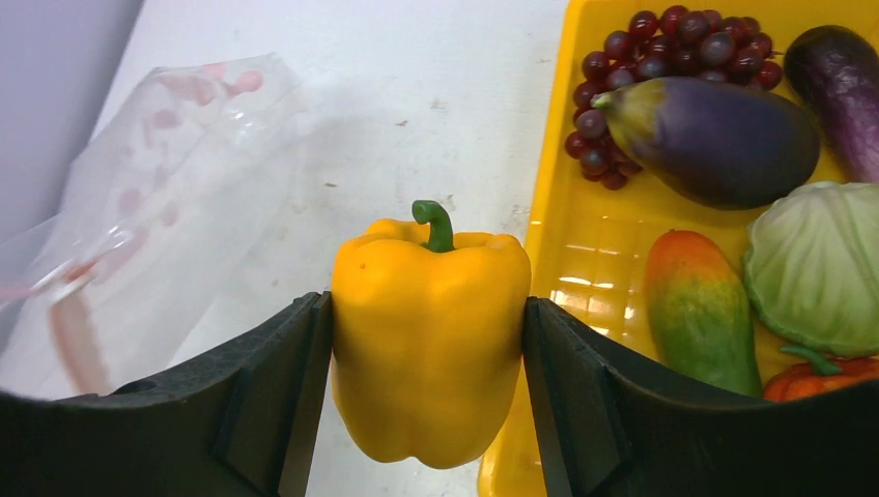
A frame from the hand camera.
- Measuring each object's horizontal distance from the right edge of the image, which is farther, the green cabbage @ (813, 237) or the yellow toy bell pepper @ (431, 285)?
= the yellow toy bell pepper
- Wiping the photo from its left edge toward its right edge, which gets reached sooner, the green cabbage @ (813, 237) or the yellow toy bell pepper @ (431, 285)?
= the yellow toy bell pepper
- After a pan to centre the green-orange fruit @ (693, 290) that goes twice as far as needed, on which side of centre does the green-orange fruit @ (693, 290) end up, left or right?
= left
